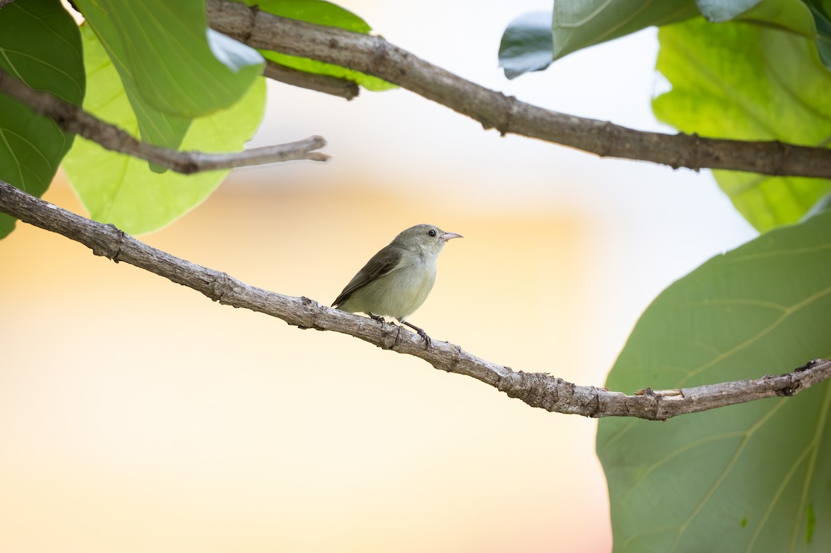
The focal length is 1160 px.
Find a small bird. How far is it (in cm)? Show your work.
Location: (396, 277)
Edge pixels: (350, 311), (444, 232)
Apparent span = √((444 - 350)² + (311 - 232)²) = 123 px
True span ≈ 7.9 cm
Depth = focal length × true span / apparent span = 1160 × 7.9 / 123 = 74.5 cm
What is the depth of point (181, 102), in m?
0.433
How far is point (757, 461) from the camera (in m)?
0.556
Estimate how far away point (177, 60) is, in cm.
42.6
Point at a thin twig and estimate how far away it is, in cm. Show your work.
Location: (311, 80)
Edge pixels: (263, 69), (358, 92)
Apparent span = √((358 - 263)² + (92 - 69)²) = 98 px
True span ≈ 4.5 cm
Depth = focal length × true span / apparent span = 1160 × 4.5 / 98 = 53.3 cm
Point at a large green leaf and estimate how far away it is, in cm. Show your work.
Location: (132, 175)
Edge pixels: (64, 167), (253, 132)
Apparent span = √((253 - 64)² + (167 - 132)²) = 192 px
True span ≈ 9.6 cm
Depth = focal length × true span / apparent span = 1160 × 9.6 / 192 = 58.0 cm
